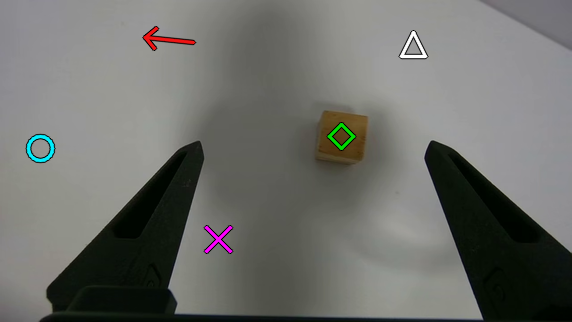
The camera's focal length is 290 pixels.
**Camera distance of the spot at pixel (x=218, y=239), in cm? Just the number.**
18.2

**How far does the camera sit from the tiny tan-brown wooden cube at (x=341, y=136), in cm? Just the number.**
17.2

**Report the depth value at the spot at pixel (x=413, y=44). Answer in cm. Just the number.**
22.1

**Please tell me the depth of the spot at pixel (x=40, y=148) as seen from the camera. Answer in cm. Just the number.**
18.8

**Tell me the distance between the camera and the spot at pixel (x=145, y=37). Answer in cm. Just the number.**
20.8

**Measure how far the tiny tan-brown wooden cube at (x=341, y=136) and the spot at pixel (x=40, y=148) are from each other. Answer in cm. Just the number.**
19.4

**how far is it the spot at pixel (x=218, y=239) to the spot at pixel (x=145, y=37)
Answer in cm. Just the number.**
15.2

